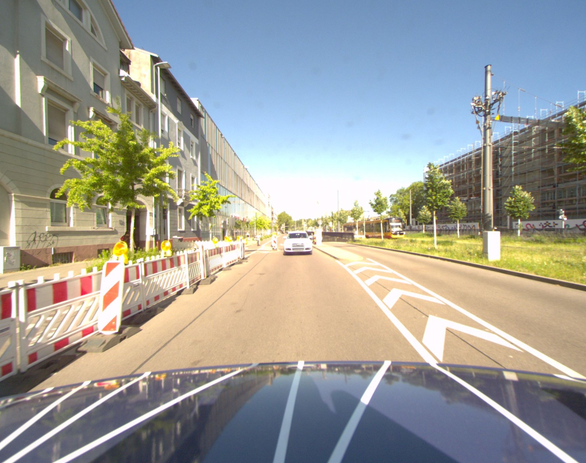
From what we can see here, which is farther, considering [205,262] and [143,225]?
[143,225]

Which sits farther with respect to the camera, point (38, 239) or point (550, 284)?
point (38, 239)

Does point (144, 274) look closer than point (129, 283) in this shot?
No

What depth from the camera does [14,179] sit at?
33.1 feet

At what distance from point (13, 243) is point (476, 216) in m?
72.8

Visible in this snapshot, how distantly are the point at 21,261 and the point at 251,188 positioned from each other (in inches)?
2429

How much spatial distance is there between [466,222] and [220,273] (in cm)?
6002

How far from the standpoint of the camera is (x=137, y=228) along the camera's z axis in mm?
19254

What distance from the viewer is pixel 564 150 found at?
8548 mm

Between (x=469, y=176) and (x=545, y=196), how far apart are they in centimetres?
1835

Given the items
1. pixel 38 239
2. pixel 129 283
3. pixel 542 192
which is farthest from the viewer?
pixel 542 192

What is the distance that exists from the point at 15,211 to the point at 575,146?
20128 mm

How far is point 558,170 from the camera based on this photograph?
4220 cm

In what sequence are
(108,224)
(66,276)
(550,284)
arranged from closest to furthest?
(550,284), (66,276), (108,224)

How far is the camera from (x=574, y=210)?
39.4 meters

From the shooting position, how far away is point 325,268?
11204 millimetres

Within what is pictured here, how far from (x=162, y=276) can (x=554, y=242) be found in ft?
106

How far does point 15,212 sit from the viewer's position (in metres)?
10.1

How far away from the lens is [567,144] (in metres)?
8.31

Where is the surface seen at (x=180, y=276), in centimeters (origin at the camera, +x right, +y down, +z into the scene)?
(-290, 115, 671)

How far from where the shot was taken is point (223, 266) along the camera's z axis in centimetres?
1101

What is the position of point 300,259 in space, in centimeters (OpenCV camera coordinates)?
(44, 166, 1502)

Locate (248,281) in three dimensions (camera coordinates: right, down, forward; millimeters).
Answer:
(-1538, 1728, 8918)
